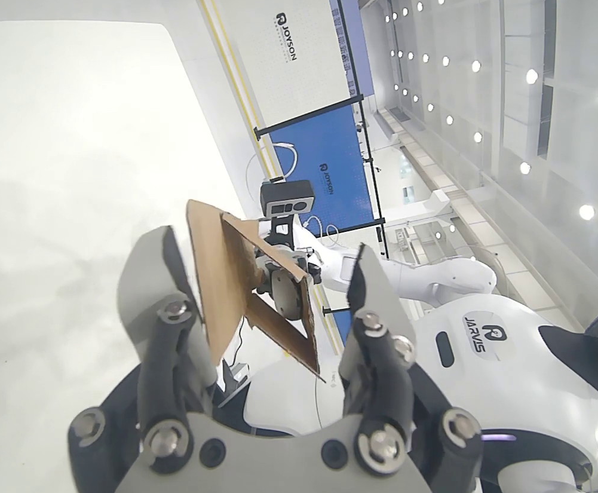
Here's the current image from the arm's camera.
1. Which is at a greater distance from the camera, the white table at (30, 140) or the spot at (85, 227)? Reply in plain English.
The spot at (85, 227) is the farther one.
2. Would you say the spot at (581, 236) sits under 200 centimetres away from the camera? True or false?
False.
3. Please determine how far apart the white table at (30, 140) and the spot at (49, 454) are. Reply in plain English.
~34 centimetres
